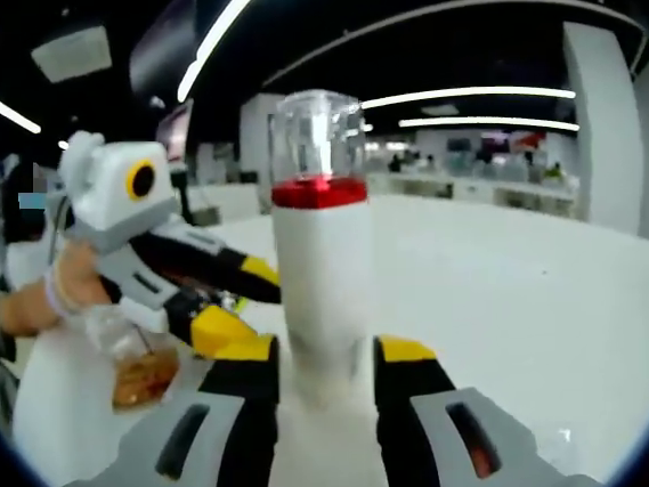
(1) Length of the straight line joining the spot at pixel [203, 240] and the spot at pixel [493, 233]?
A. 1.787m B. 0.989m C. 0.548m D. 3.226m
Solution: C
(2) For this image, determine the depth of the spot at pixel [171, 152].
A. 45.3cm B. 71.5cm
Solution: B
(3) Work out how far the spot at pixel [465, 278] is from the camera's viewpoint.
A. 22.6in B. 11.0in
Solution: B
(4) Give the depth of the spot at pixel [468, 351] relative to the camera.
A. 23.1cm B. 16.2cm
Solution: B
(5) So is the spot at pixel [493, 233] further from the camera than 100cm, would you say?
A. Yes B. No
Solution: B
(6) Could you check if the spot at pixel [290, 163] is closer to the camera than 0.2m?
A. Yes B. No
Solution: A
